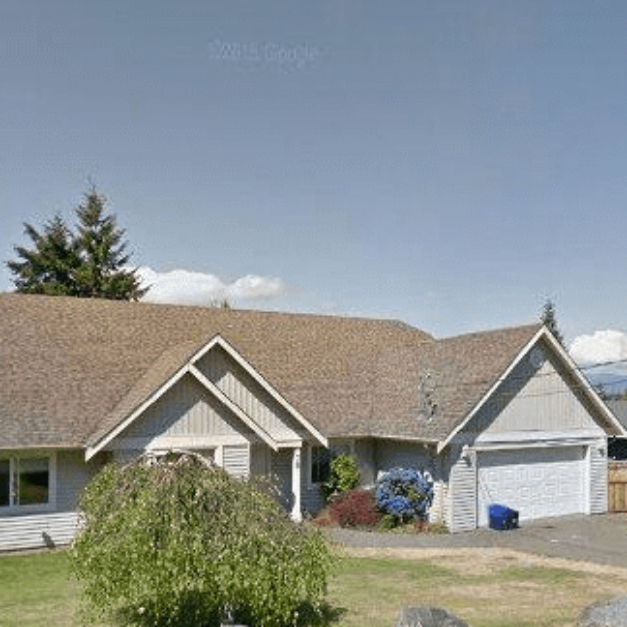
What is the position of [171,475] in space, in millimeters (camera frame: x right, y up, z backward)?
(-2079, -2378, -9404)

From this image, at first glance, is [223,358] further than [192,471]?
Yes

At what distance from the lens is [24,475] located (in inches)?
643

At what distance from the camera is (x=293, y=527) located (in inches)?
364

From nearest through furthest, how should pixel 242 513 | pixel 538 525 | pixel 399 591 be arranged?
pixel 242 513, pixel 399 591, pixel 538 525

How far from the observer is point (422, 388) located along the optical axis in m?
22.0

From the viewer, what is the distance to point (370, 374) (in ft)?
82.4

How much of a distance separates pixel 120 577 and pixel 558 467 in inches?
712

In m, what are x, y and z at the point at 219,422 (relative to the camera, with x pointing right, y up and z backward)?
(-2.61, -3.08, -18.09)

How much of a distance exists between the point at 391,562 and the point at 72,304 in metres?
14.5

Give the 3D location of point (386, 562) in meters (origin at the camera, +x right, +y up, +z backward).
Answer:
(1.68, -5.83, -14.99)

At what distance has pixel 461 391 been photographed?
21089mm

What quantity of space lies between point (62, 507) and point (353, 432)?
925 cm

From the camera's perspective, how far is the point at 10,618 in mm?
10120

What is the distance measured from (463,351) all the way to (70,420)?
43.6 feet

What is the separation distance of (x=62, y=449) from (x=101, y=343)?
5.40 meters

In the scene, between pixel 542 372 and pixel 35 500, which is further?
pixel 542 372

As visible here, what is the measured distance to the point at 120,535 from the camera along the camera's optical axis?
8527 mm

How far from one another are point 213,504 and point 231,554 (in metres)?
0.90

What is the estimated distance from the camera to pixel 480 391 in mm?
20536

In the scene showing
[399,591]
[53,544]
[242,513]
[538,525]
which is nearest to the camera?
[242,513]

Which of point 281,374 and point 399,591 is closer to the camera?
point 399,591

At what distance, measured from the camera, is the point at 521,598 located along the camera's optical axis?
37.3 feet
